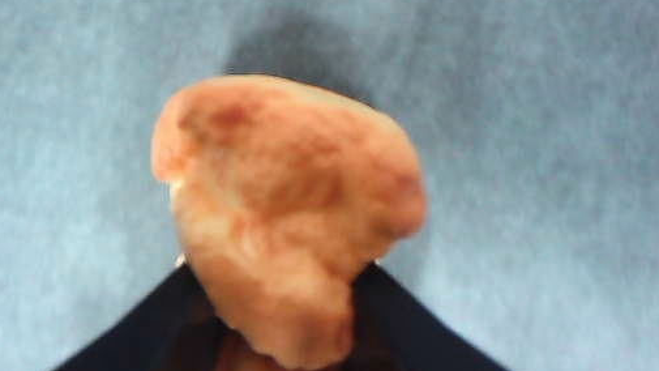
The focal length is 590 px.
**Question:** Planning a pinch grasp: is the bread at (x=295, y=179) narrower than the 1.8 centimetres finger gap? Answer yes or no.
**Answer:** no

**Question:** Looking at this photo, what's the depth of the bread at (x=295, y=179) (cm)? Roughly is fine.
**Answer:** approximately 9 centimetres

